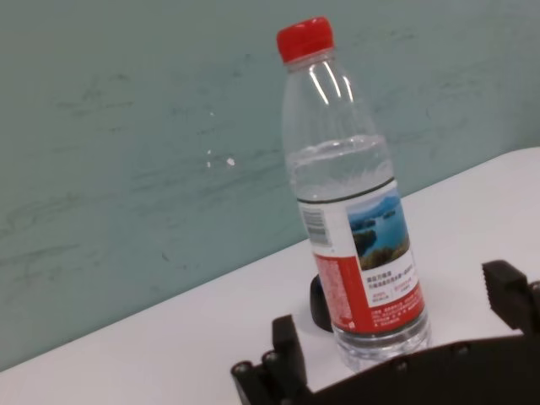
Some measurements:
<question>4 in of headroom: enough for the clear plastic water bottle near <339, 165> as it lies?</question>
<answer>no</answer>
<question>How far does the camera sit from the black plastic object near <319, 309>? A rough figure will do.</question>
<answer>It's 16 in away.</answer>
